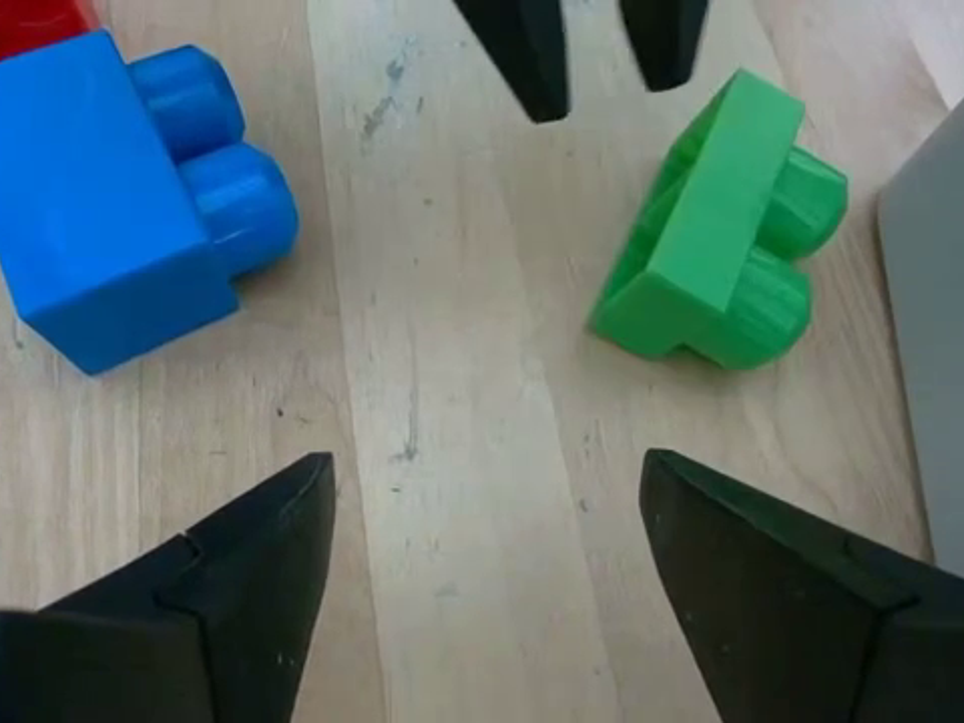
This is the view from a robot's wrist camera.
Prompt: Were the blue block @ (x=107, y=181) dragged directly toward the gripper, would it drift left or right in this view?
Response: Right.

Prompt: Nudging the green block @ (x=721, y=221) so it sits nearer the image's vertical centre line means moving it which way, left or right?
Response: Left.

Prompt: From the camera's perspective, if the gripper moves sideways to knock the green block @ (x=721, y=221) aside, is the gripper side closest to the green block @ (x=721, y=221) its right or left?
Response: Right.

